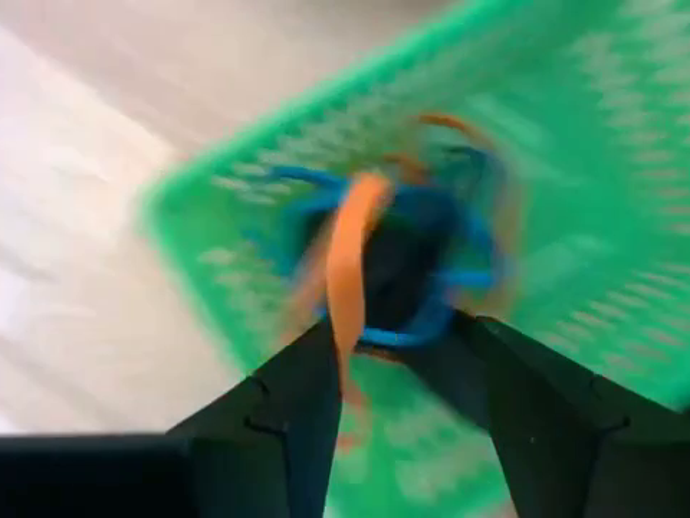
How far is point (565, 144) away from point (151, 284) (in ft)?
0.520

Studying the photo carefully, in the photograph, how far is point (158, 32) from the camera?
6.46 inches

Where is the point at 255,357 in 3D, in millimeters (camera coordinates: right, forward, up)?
(-23, 121, -25)

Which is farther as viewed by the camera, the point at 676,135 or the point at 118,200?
the point at 118,200

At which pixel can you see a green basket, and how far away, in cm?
[603,216], 16.6 cm

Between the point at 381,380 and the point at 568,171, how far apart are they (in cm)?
10.1

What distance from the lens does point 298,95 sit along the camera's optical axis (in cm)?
16.5

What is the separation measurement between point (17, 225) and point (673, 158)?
0.225 m

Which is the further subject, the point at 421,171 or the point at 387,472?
the point at 421,171

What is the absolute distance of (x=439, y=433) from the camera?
0.476ft

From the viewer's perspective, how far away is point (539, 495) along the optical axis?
75mm

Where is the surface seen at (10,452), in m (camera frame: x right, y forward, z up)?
(-0.025, 0.036, -0.014)

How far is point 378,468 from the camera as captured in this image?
0.139m

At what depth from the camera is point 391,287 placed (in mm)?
144

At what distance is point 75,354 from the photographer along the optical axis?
0.577ft

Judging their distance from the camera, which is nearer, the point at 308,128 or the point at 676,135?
the point at 308,128

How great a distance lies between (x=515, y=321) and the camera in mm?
170

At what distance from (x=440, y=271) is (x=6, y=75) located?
0.164 meters
